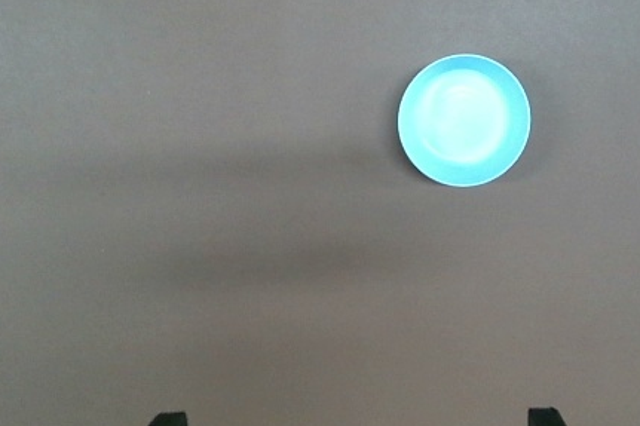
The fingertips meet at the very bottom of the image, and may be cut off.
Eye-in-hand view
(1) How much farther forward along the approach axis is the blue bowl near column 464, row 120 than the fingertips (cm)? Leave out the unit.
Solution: 40.8
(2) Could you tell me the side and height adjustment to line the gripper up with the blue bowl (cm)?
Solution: right by 7.9, then up by 10.0
